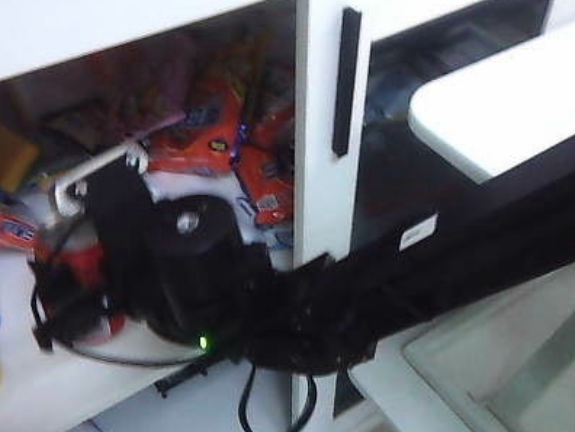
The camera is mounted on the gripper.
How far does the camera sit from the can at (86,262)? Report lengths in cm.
Around 49.7 centimeters
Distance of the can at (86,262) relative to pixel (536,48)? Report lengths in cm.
Around 46.5 centimeters
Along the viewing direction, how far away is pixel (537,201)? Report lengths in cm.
Around 31.4 centimeters
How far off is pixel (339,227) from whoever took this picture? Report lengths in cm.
Around 72.0 centimeters
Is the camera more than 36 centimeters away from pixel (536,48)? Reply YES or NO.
YES
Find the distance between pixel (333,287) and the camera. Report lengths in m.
Around 0.415 meters
